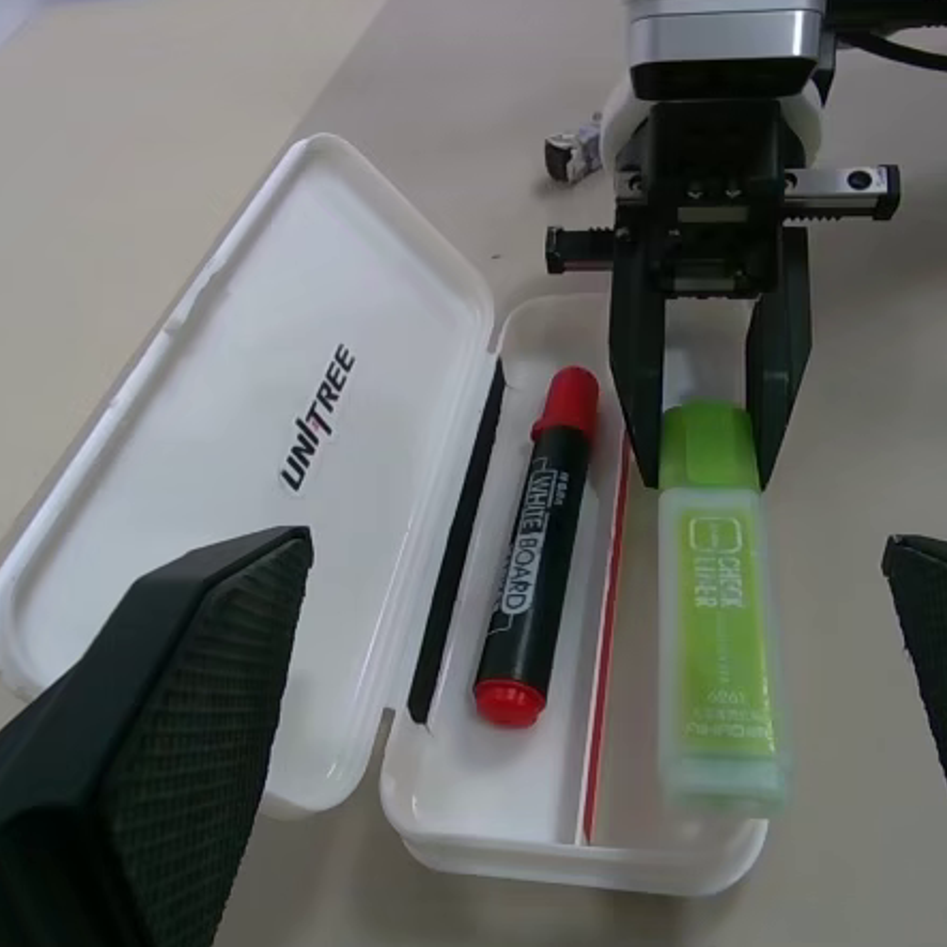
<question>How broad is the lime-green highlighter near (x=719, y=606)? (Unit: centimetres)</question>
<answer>about 2.5 centimetres</answer>
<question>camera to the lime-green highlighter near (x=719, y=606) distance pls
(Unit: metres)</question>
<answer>about 0.195 metres</answer>
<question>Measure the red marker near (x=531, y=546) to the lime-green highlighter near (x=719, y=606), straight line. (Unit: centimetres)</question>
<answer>about 6.1 centimetres</answer>
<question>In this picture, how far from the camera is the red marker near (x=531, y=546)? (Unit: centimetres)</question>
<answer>about 23.5 centimetres</answer>
